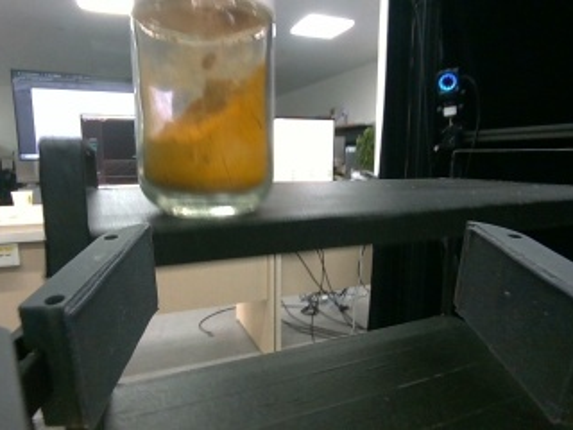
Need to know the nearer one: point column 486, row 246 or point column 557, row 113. point column 486, row 246
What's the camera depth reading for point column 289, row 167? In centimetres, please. ~194.0cm
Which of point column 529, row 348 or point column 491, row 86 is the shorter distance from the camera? point column 529, row 348
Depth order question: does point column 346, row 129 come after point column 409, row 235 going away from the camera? yes
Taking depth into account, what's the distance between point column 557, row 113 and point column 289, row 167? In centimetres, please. ~115.0cm
